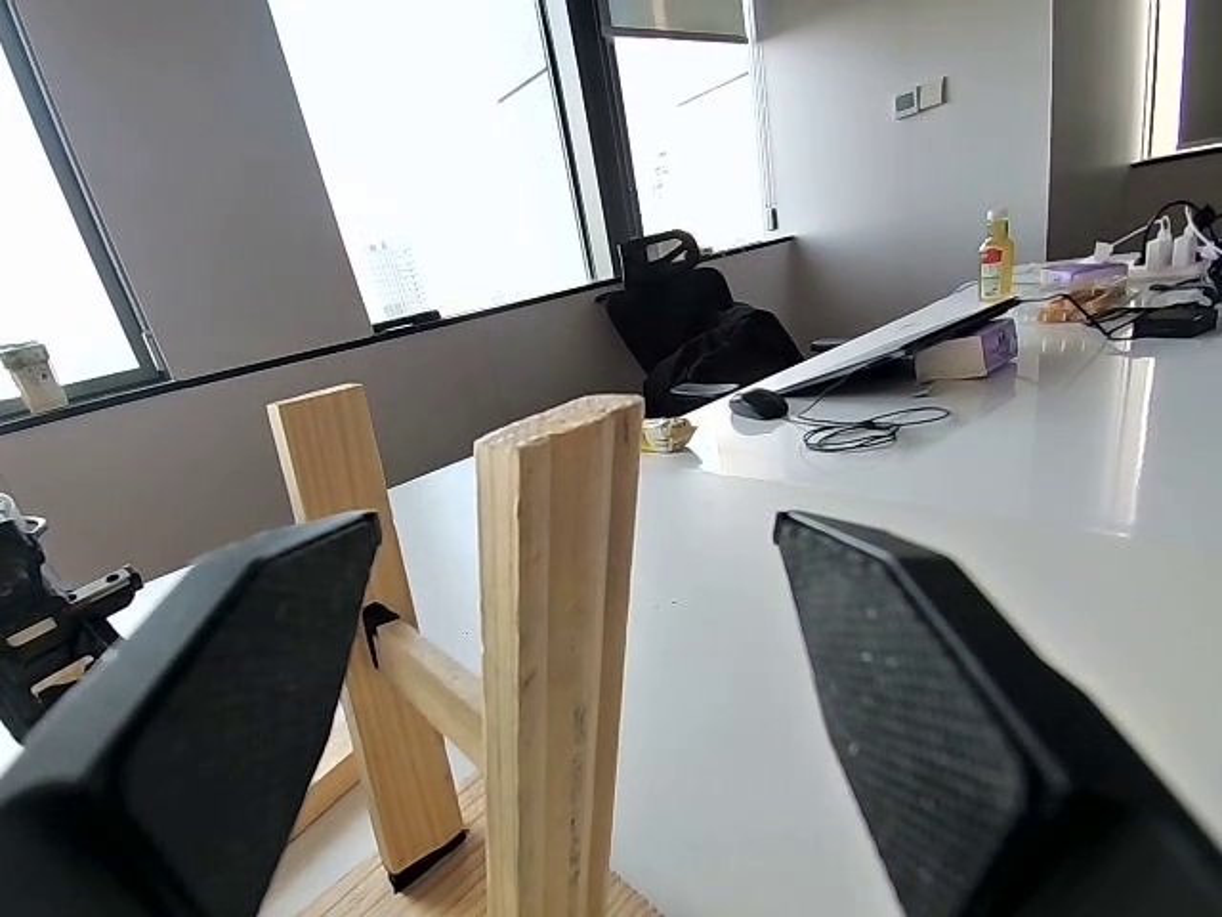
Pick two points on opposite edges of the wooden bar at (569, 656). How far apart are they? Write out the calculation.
True size: about 3.6 cm
Opposite edges: (484, 656), (623, 656)
Apparent size = 623 - 484 = 139 px
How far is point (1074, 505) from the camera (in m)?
0.470
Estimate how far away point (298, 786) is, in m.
0.076
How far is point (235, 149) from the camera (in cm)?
124.1
